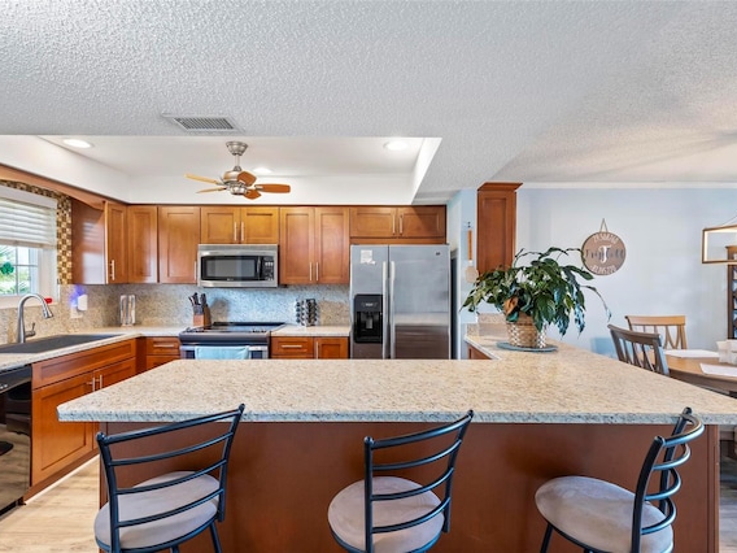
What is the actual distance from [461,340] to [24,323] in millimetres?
3437

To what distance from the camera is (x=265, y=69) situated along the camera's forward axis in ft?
4.40

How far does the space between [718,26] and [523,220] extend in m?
2.47

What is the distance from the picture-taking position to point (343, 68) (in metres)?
1.32

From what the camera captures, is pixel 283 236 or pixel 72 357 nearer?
pixel 72 357

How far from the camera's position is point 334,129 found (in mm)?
1852

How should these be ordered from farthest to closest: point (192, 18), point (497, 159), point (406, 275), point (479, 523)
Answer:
point (406, 275), point (497, 159), point (479, 523), point (192, 18)

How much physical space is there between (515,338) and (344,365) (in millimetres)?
1097

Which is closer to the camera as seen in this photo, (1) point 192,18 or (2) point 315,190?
(1) point 192,18

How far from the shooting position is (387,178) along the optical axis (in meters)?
3.66

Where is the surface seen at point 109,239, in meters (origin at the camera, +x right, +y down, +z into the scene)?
(-2.45, -0.35, 3.52)

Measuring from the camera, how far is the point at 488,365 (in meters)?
1.75

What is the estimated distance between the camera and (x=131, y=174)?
3.68 m

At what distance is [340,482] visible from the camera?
1306 mm

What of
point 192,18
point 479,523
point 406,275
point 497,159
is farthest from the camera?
point 406,275

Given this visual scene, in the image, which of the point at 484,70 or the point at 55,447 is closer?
the point at 484,70

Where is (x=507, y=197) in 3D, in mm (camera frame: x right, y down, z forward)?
(1266, -710, 3226)

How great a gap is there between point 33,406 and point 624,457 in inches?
123

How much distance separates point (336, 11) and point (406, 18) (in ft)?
0.68

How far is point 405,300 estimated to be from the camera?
3.23 m

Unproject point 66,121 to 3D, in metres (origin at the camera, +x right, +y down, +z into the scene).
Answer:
(-1.46, -0.75, 1.81)

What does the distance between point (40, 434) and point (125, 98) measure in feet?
7.07

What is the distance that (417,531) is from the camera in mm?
981
